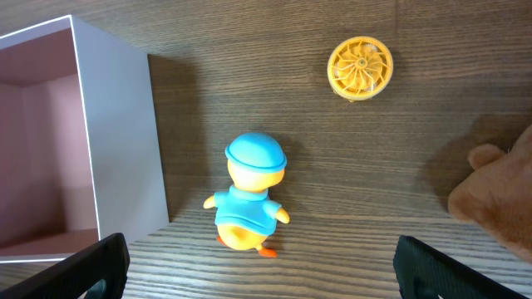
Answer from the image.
(1) Need the left-right offset of the brown plush toy at (490, 200) wrt the fingertips.
Solution: Roughly 15.2 cm right for the brown plush toy at (490, 200).
(2) How deep is the brown plush toy at (490, 200) relative to the fingertips, in the gripper's pointing direction?
Solution: 7.7 cm more.
